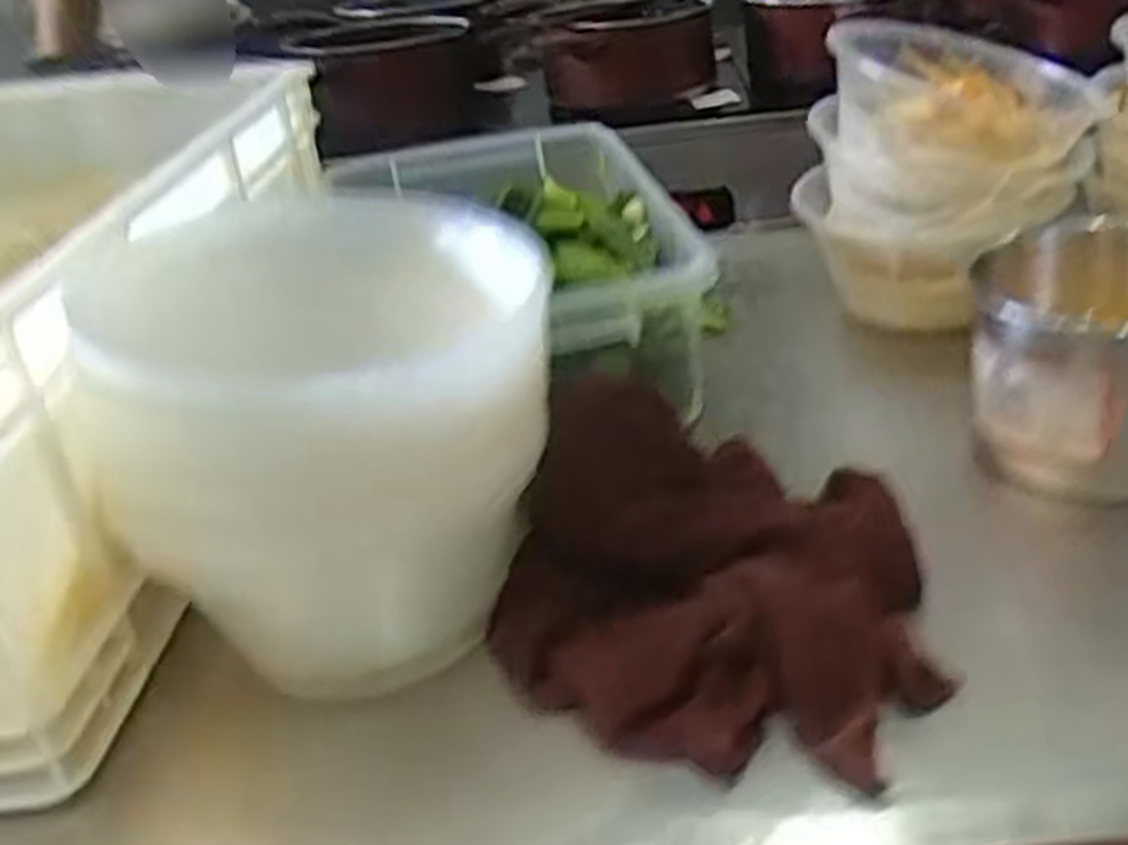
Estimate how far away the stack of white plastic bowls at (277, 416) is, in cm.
46.4
